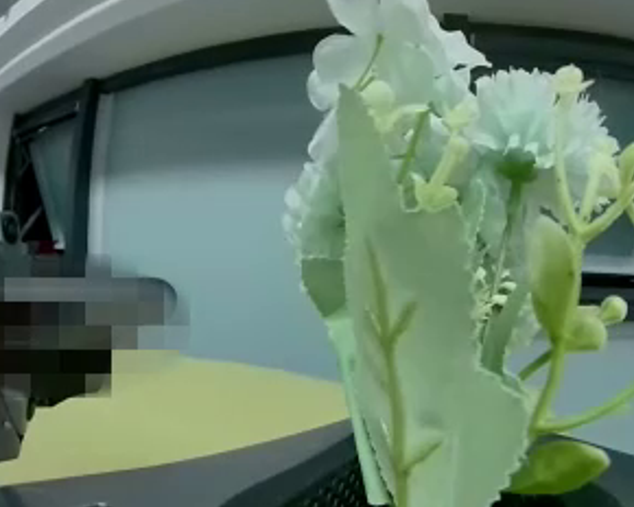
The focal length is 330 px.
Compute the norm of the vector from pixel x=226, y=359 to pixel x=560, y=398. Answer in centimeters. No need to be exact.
119 centimeters.
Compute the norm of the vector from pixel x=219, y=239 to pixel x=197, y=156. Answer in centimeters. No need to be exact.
33 centimeters.
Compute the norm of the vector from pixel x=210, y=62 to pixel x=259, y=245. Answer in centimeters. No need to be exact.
71 centimeters.
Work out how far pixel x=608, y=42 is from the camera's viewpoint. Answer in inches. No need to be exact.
24 inches.
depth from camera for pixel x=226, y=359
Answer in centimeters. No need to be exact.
125 centimeters.
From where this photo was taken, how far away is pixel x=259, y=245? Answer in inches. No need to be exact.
46 inches.
